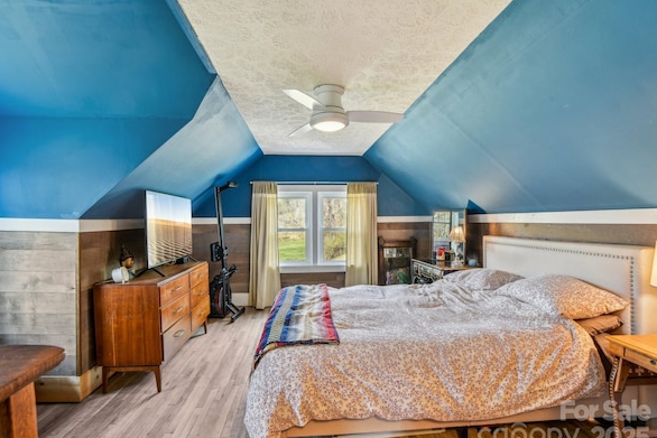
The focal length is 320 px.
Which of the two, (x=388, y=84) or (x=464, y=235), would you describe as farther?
(x=464, y=235)

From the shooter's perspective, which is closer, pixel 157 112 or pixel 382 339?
pixel 382 339

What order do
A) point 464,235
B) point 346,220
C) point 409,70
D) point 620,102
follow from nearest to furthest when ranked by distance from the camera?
point 620,102 → point 409,70 → point 464,235 → point 346,220

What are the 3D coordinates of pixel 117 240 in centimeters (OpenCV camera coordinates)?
(-201, 20, 298)

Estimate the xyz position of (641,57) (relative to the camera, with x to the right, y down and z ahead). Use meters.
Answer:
(1.40, -0.72, 1.51)

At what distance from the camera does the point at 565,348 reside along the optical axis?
2.07 metres

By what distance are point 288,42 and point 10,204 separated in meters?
2.46

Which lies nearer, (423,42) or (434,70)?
(423,42)

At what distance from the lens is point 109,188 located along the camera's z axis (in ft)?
8.07

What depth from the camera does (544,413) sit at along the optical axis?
6.73 ft

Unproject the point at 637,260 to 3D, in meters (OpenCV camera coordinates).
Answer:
(2.08, 0.28, 2.24)

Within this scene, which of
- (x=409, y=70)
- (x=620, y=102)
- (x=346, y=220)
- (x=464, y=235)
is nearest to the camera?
(x=620, y=102)

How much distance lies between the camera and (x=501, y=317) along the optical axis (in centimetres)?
243

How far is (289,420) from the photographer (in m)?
1.79

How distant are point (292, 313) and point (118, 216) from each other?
1915 millimetres

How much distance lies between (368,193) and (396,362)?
11.7ft

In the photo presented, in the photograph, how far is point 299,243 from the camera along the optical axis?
17.6 ft

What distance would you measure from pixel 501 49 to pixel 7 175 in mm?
3535

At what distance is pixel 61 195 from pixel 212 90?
1.43 m

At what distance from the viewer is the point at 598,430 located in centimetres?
221

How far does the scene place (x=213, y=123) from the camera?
289 cm

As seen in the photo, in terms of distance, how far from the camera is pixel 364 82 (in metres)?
2.42

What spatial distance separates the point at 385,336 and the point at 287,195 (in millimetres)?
3588
